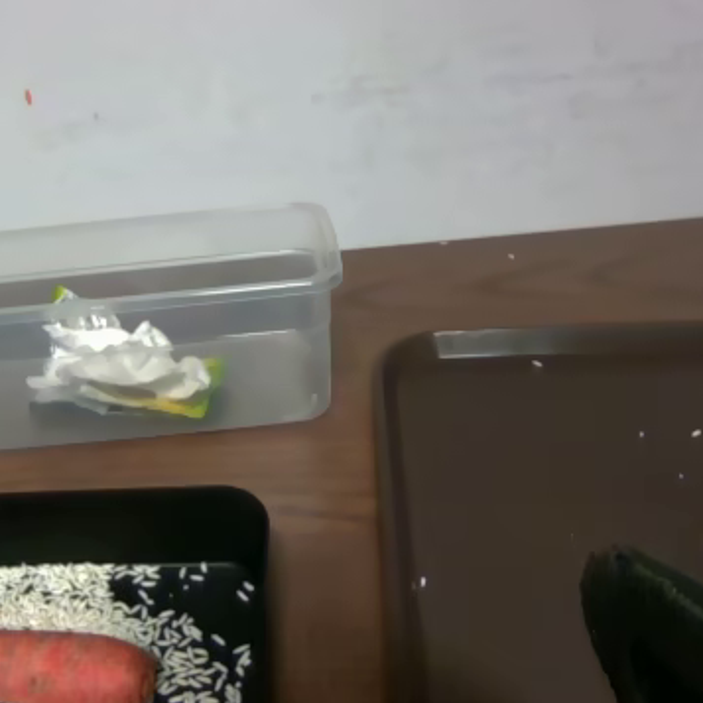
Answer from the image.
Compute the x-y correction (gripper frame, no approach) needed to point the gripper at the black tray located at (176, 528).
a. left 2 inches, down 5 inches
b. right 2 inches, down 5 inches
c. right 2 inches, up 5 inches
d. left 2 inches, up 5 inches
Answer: a. left 2 inches, down 5 inches
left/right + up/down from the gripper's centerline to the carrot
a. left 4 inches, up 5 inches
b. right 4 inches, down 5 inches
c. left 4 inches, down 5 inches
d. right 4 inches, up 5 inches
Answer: c. left 4 inches, down 5 inches
